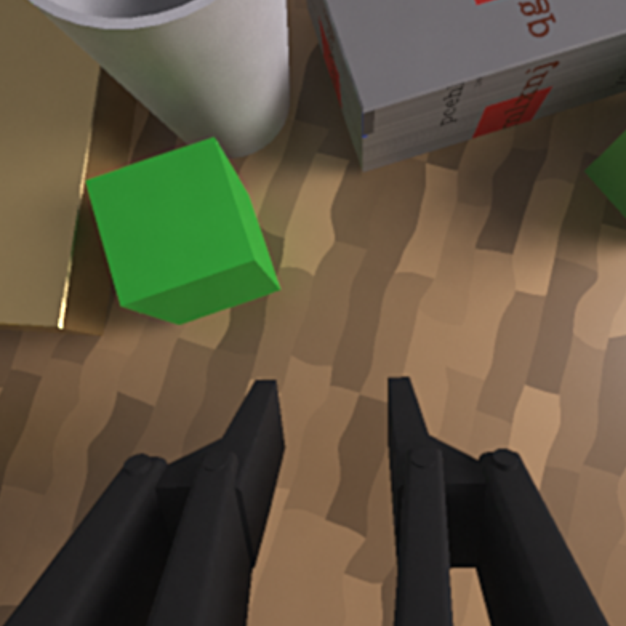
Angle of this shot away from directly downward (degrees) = 12 deg
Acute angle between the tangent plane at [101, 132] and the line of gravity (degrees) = 0 deg
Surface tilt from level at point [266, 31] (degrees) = 82 deg
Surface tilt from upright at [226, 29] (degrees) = 8 deg
